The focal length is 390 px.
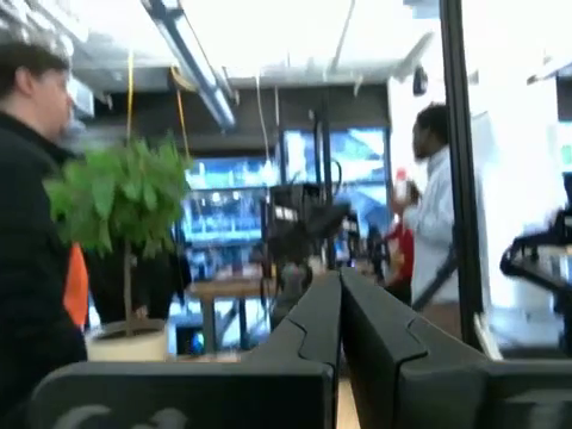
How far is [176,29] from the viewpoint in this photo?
323.4 cm

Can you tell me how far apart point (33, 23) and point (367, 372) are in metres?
4.238

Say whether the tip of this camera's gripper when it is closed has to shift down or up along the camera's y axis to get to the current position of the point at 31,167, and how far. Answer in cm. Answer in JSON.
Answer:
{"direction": "up", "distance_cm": 10.5}

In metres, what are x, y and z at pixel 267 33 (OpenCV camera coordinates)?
(-0.178, -1.765, 3.790)

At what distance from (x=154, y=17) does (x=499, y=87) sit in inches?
141.58

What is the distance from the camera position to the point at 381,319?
7.2 cm

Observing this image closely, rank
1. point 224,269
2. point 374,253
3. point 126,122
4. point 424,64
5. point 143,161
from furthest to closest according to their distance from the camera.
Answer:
point 126,122
point 424,64
point 224,269
point 374,253
point 143,161

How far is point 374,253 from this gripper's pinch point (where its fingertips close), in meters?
2.368

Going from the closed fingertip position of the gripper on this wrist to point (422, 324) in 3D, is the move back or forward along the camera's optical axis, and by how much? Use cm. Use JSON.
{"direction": "back", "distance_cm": 3.9}

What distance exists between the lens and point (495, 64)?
415.9cm

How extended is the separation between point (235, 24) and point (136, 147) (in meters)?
3.460

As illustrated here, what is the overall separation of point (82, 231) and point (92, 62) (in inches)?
168.99

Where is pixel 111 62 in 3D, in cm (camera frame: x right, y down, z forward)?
(-184.8, -161.1, 416.0)

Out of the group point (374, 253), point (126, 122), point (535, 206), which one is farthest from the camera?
point (126, 122)

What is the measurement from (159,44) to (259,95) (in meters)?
1.338

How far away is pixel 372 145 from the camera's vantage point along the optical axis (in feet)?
15.774

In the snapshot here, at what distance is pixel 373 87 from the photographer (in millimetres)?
4868

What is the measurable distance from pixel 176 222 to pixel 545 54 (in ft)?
16.190

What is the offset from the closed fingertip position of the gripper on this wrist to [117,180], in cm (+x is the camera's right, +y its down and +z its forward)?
(-25.1, -6.8, 44.3)

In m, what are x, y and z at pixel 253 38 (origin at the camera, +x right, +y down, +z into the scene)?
(-0.320, -1.736, 3.834)

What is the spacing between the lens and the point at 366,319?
76 millimetres

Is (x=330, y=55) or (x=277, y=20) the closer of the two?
(x=277, y=20)

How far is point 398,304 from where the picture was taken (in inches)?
3.12

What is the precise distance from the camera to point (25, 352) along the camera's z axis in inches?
25.13

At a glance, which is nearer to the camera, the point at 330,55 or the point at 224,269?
the point at 224,269

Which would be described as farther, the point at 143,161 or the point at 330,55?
the point at 330,55

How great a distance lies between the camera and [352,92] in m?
4.878
